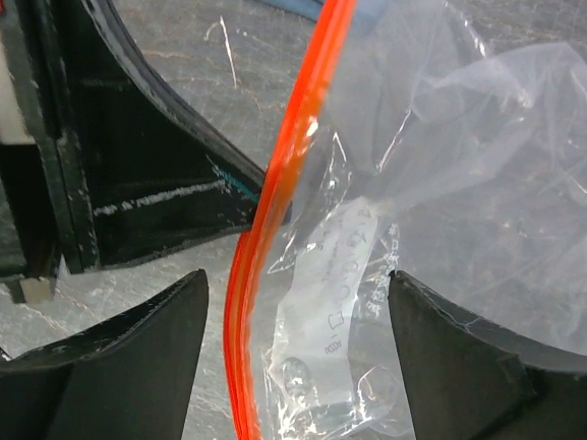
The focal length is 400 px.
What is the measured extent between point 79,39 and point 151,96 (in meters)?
0.023

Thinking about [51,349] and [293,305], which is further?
[293,305]

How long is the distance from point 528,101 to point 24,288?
34.9cm

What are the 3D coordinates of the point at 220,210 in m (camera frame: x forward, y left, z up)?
(0.155, 0.028, 0.003)

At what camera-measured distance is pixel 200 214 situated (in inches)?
6.01

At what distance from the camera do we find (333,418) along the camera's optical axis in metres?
0.285

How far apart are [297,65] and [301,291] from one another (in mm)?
187

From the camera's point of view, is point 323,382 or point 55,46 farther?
point 323,382

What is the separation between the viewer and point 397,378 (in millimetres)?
287

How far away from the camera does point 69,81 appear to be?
104 mm

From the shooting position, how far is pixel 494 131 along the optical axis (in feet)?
1.019

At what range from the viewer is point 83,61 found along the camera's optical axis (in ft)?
0.343

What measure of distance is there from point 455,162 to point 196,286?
0.811ft

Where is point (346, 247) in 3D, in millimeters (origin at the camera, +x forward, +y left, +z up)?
(307, -41, -21)

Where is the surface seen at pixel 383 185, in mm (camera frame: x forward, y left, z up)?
(312, -70, 27)

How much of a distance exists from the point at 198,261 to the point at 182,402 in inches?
8.08

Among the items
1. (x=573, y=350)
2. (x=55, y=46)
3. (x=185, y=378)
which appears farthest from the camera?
(x=573, y=350)

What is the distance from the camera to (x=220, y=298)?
311 millimetres

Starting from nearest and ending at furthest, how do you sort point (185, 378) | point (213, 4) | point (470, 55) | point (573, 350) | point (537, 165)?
point (185, 378)
point (573, 350)
point (537, 165)
point (470, 55)
point (213, 4)

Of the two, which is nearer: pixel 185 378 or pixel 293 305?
pixel 185 378

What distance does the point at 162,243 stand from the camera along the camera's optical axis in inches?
5.81

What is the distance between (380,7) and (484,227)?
0.649ft

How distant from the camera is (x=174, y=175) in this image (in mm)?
139
